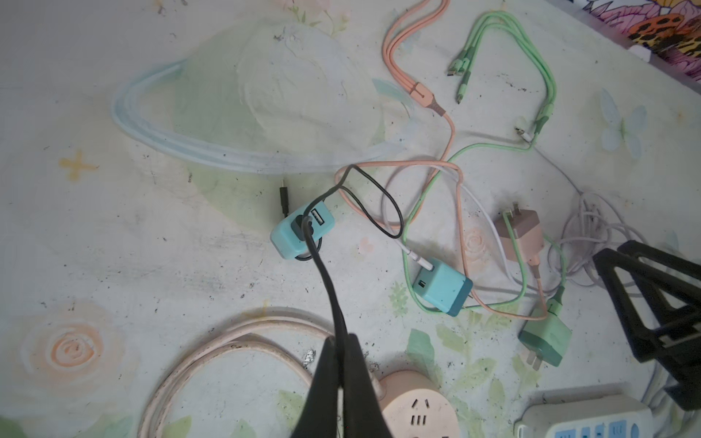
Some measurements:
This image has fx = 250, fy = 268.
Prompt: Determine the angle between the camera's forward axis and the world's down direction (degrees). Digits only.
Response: 17

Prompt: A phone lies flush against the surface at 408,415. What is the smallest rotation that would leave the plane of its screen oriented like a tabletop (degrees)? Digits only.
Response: 2

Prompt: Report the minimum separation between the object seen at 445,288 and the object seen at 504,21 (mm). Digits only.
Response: 175

